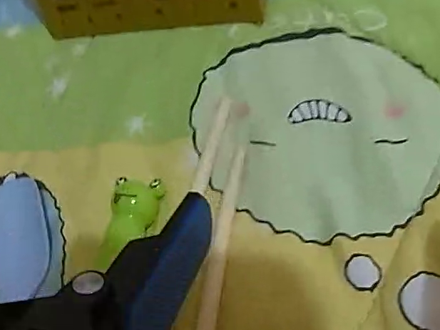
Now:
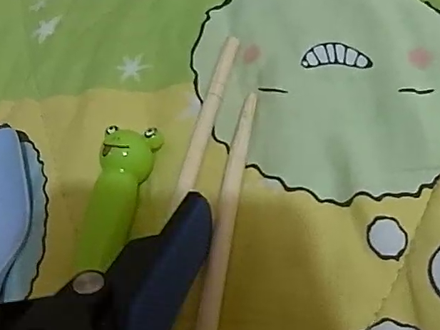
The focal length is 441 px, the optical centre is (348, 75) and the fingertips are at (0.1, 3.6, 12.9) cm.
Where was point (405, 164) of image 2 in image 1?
[379, 207]
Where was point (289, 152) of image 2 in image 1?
[277, 198]
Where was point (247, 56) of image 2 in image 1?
[239, 113]
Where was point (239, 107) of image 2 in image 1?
[232, 157]
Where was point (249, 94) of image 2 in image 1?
[241, 146]
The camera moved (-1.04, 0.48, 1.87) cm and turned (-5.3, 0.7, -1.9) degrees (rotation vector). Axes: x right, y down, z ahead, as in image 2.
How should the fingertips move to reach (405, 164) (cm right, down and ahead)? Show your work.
Match in image 1: (379, 207)
Lens distortion: small
Without the rotation = (379, 207) rotated by (5.3, -0.7, 1.9) degrees = (369, 164)
Parallax in x = 369 − 405 = -36 px
Pixels from centre = 369 − 348 = 21 px
Depth = (focal length × move right − pixels from centre × move ahead) ÷ parallax = (441 × (-1.04) − 21 × 1.87) ÷ (-36) = (-458.64 − 39.27) ÷ (-36) = -497.91 ÷ (-36) = 13.8 cm
Right of the camera = (x − centre x) × depth ÷ focal length = (405 − 348) × 13.8 ÷ 441 = 1.8 cm
Down from the camera = (y − centre y) × depth ÷ focal length = (164 − 75) × 13.8 ÷ 441 = 2.8 cm
From the fingertips = (right, down, depth) − fingertips = (1.8, 2.8, 13.8) − (0.1, 3.6, 12.9) = (1.7, -0.8, 0.9) cm
If I closed now, would that point be between the fingertips? maybe
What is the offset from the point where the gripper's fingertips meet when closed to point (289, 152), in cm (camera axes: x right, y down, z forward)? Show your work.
Match in image 1: (277, 198)
Lens distortion: too large to triangulate
Estimated depth ≈ 13.9 cm
Right of the camera = (x − centre x) × depth ÷ focal length = (289 − 348) × 13.9 ÷ 441 = -1.9 cm
Down from the camera = (y − centre y) × depth ÷ focal length = (152 − 75) × 13.9 ÷ 441 = 2.4 cm
From the fingertips = (right, down, depth) − fingertips = (-1.9, 2.4, 13.9) − (0.1, 3.6, 12.9) = (-2.0, -1.2, 1.0) cm
If I closed now, would that point be between the fingertips? maybe
